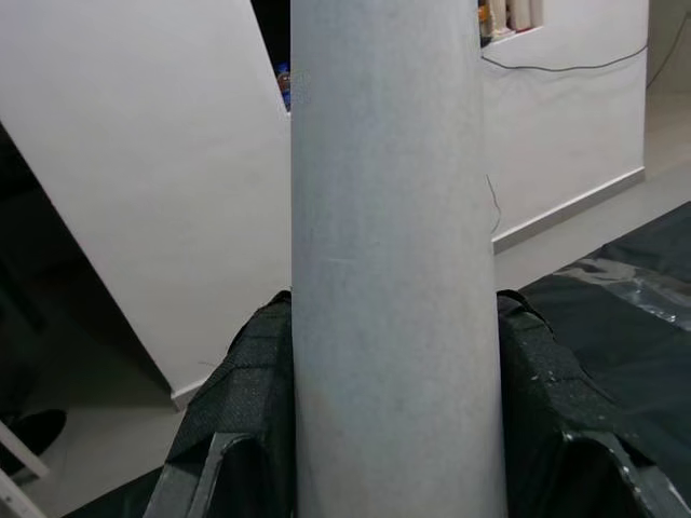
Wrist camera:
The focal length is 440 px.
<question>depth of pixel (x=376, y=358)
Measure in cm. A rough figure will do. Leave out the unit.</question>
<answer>6</answer>
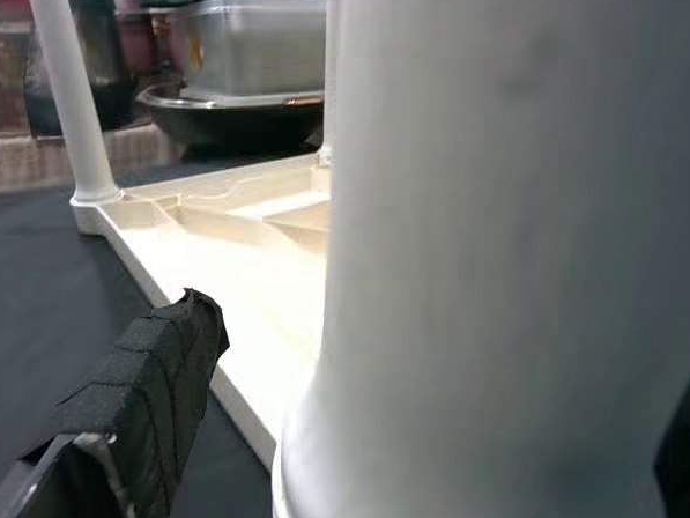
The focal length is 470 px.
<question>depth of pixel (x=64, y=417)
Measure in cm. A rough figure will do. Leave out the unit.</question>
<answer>6</answer>
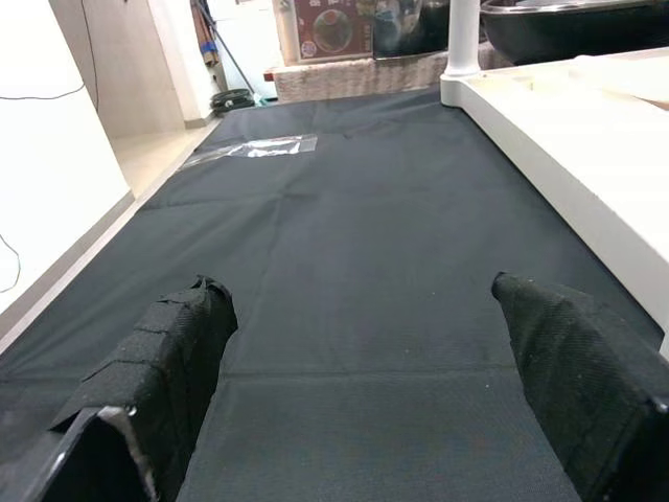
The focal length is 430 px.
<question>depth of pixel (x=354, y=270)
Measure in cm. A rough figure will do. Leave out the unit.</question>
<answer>28</answer>
